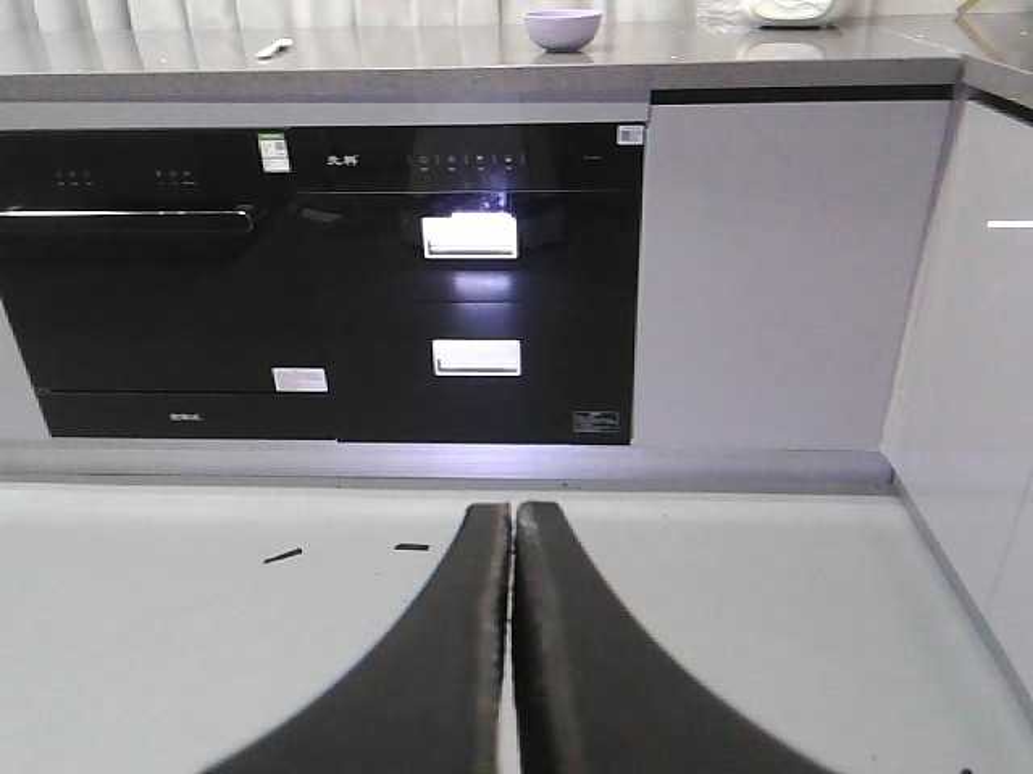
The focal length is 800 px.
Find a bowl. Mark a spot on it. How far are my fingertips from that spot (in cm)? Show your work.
Where the fingertips would meet: pixel (514, 564), depth ≈ 12.0 cm
Bowl: pixel (557, 31), depth ≈ 130.6 cm
Ahead = object depth - fingertip depth = 130.6 - 12.0 = 118.6 cm
Right of the fingertips ≈ 7.2 cm
Down from the fingertips ≈ -57.0 cm
Straight-line distance = √(ahead² + right² + down²) = √(118.6² + 7.2² + (-57.0)²) = 131.8 cm
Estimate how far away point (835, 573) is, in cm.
138.8
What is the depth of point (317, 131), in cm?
131.8
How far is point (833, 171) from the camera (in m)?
1.29
